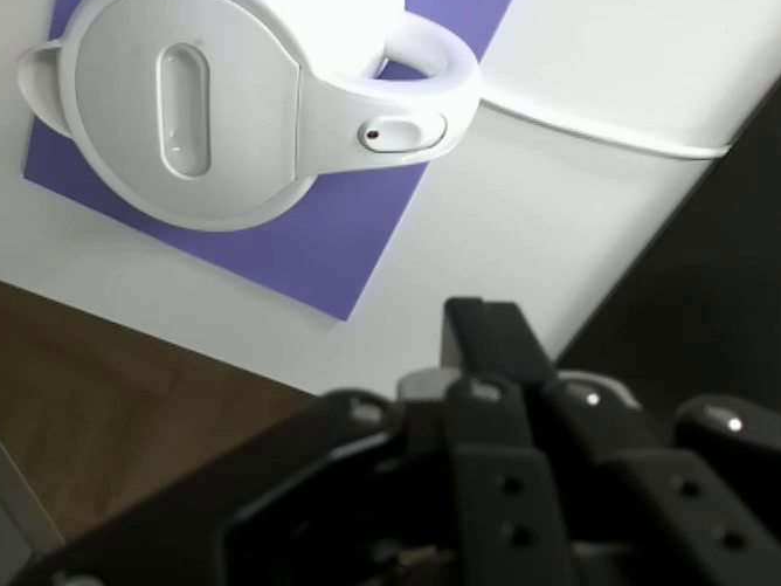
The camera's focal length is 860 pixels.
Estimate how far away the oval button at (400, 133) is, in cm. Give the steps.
Real size ≈ 3.6 cm
Endpoints: (359, 136), (443, 131)
Size in the image = √((443 - 359)² + (136 - 131)²) = 84 px
Distance = focal length · real size / size in the image = 860 · 3.6 / 84 = 36.9 cm
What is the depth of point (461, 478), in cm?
9.9
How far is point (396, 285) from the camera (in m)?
0.606
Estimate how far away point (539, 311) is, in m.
0.592
